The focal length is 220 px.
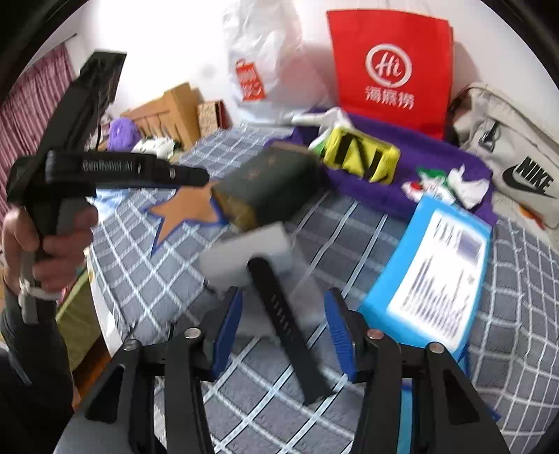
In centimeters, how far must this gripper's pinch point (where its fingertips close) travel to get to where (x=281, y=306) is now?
3.9

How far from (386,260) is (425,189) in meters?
0.128

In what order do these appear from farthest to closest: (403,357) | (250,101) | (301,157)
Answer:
(250,101) > (301,157) > (403,357)

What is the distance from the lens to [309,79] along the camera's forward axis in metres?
0.357

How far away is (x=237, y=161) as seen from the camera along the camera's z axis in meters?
0.387

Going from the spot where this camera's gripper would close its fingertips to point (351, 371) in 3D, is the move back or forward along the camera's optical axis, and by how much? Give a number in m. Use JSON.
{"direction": "back", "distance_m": 0.065}

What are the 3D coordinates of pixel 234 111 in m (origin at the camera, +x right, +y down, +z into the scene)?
(-0.200, -0.506, 0.741)

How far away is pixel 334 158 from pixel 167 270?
10.65 inches

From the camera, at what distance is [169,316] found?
207 millimetres

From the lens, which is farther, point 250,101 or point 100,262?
point 250,101

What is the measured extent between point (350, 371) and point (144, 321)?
0.245 m

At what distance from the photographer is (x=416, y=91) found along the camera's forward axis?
258 mm

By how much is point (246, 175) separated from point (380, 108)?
1.010ft

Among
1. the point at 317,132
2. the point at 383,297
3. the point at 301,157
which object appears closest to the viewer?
the point at 383,297

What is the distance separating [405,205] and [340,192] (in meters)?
0.089

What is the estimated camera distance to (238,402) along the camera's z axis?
14.6 cm

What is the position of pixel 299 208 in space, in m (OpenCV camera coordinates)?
(0.019, -0.037, 0.273)

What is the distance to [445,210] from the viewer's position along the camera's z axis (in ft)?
0.539

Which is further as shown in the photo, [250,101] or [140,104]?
[140,104]

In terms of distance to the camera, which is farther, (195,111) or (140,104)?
(140,104)

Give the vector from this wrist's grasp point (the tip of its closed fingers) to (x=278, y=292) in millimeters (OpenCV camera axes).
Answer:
(-5, 7, 38)

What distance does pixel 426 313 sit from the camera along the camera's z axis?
11.7 cm

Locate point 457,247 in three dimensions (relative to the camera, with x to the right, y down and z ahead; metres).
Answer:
(0.147, 0.008, 0.139)

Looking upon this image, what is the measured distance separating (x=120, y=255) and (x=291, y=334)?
308 millimetres

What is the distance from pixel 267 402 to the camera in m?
0.144

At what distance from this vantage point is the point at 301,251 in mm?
237

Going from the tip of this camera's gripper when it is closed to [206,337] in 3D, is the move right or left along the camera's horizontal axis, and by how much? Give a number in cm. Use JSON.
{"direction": "left", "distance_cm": 3.1}
